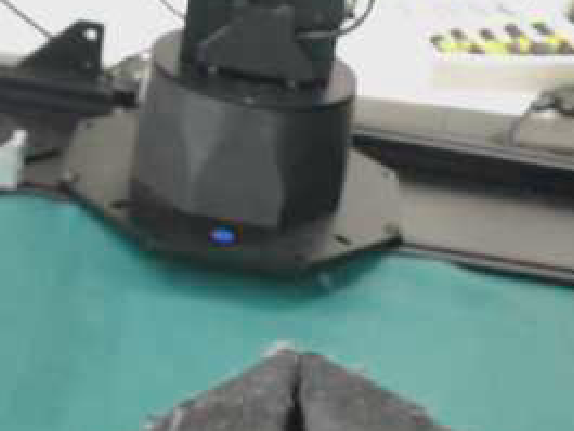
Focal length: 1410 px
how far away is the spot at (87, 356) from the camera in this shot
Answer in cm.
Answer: The camera is 68.1 cm from the spot at (87, 356).
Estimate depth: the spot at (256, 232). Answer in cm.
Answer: Roughly 78.3 cm from the viewpoint.
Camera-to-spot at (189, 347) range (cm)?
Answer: It's 70.5 cm away.
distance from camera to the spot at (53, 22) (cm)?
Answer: Looks like 109.0 cm.
